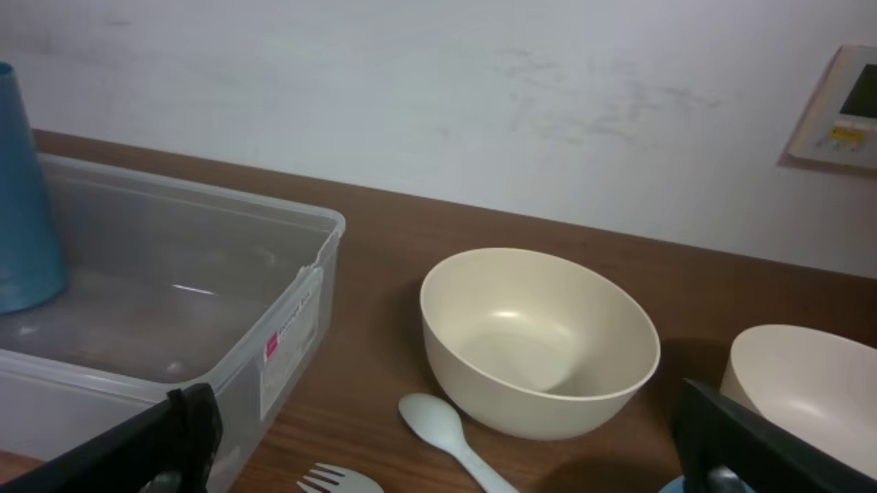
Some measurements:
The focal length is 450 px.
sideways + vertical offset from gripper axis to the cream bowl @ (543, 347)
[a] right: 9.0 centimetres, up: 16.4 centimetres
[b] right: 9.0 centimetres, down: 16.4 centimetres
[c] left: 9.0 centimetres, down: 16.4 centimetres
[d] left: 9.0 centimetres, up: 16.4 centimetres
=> b
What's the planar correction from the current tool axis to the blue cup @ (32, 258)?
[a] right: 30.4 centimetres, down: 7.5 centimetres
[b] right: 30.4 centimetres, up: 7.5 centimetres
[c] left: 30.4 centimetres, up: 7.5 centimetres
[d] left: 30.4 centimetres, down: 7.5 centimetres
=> d
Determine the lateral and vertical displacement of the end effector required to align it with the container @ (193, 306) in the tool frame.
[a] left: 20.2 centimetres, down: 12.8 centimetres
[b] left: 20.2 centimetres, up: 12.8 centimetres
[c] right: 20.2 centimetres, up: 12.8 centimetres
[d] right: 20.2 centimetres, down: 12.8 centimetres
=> a
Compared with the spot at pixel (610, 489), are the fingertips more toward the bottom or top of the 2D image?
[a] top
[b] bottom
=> a
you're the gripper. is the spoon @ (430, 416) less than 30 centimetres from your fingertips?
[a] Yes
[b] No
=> a
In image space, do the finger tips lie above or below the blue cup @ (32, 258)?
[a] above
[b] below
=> b
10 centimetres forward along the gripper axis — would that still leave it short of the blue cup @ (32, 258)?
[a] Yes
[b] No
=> a
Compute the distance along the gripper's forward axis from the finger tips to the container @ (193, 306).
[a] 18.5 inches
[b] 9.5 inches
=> b
